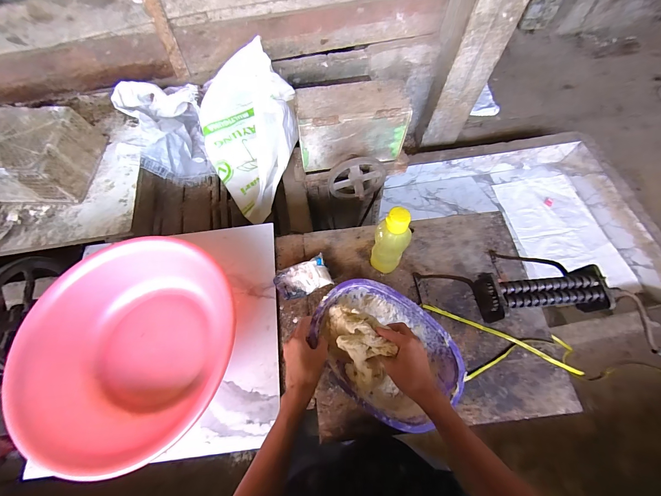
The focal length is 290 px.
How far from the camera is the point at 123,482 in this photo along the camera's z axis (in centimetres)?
116.6

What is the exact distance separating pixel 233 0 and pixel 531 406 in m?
1.690

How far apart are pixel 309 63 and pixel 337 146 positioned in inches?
30.86

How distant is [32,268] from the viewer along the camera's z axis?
68.6 cm

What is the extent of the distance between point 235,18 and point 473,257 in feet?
4.534

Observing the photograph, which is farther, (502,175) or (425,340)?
(502,175)

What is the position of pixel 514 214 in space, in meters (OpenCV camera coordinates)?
(1.097, -0.198, 1.731)

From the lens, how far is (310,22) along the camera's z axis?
135.7 centimetres

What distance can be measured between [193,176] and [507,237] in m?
1.254

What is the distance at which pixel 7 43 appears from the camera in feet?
3.792

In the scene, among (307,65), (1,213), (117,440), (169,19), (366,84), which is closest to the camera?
(117,440)

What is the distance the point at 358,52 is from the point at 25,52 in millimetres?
1446

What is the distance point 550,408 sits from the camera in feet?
1.915

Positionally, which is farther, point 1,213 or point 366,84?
point 1,213

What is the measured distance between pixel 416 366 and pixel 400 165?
789 mm

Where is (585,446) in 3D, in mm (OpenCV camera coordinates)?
(1111, 863, 1263)

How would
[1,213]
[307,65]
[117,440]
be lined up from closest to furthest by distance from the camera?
[117,440] → [1,213] → [307,65]

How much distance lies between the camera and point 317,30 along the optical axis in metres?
1.388

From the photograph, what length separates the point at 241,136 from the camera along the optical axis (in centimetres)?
117.4

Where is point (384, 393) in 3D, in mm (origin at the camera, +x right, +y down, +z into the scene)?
(107, 286, 568)

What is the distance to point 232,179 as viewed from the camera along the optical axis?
3.705 ft

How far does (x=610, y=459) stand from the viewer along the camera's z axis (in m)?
1.237

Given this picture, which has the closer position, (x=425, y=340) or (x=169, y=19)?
(x=425, y=340)
